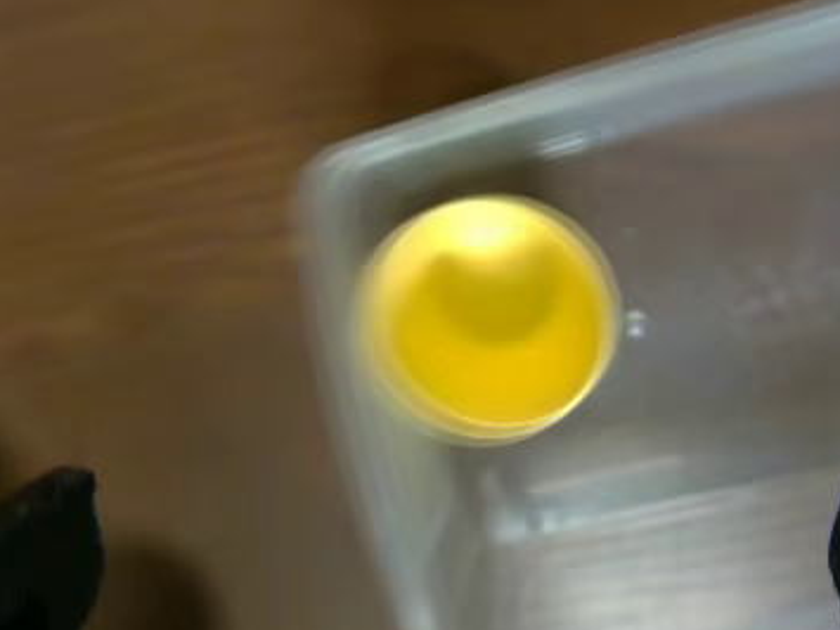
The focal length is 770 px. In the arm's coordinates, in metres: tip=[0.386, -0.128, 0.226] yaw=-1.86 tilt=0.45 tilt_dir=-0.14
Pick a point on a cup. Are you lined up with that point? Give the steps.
Cup: pixel (486, 313)
Spot straight below the gripper: (488, 332)
Error right in the picture ≈ -0.001 m
Error up in the picture ≈ 0.006 m
Picture right, in the arm's axes = (cos(yaw), sin(yaw)) = (cos(-1.86), sin(-1.86)) = (-0.285, -0.958)
Picture up, in the arm's axes = (-sin(yaw), cos(yaw)) = (0.958, -0.285)
Move = error right × picture right + error up × picture up = -0.001 × (-0.285, -0.958) + 0.006 × (0.958, -0.285) = (0.006, -0.001) m
Target = tip + move = (0.386, -0.128) + (0.006, -0.001) = (0.392, -0.129) m
Distance to move = √(0.006² + (-0.001)²) = 0.006 m
Lined up (within 0.02 m)? 0.006 < 0.02, so yes
